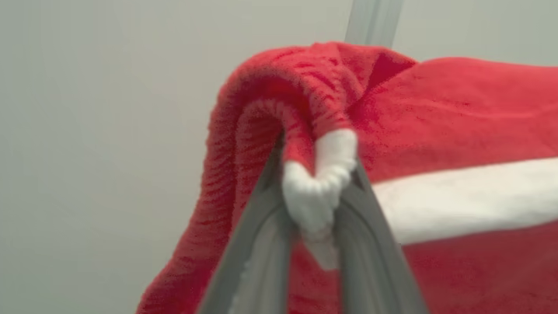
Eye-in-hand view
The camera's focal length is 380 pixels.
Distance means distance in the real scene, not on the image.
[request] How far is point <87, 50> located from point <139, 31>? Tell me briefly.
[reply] Somewhere around 4.6 cm.
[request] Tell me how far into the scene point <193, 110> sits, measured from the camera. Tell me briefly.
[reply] Roughly 37.8 cm.
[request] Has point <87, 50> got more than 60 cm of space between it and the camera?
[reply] No
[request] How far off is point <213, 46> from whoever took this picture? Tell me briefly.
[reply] The depth is 36.4 cm.
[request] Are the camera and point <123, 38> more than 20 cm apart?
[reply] Yes
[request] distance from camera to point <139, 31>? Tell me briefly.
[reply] It's roughly 33.8 cm from the lens.
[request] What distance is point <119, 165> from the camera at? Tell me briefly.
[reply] Around 37.1 cm.
